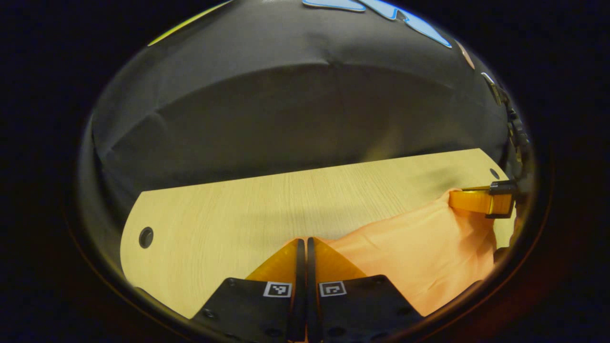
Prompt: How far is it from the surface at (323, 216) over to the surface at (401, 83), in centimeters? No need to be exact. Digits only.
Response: 30

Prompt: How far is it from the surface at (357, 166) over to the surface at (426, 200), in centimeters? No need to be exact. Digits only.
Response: 14

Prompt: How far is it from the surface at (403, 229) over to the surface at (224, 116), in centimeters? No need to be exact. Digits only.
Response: 32

